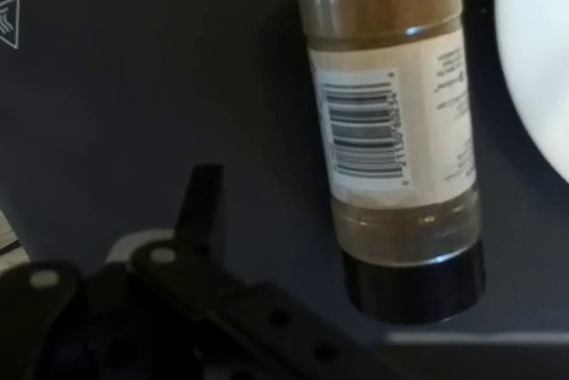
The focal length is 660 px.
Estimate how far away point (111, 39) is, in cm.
20.8
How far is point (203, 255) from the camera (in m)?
0.125
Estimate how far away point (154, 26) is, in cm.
20.7
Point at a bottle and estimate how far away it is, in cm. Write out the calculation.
Position in the image: (382, 8)
Edges: (326, 152), (470, 135)
Apparent size = sqrt((470 - 326)**2 + (152 - 135)**2) = 145 px
Real size ~ 4.0 cm
Distance = focal length * real size / apparent size = 660 * 4.0 / 145 = 18.2 cm
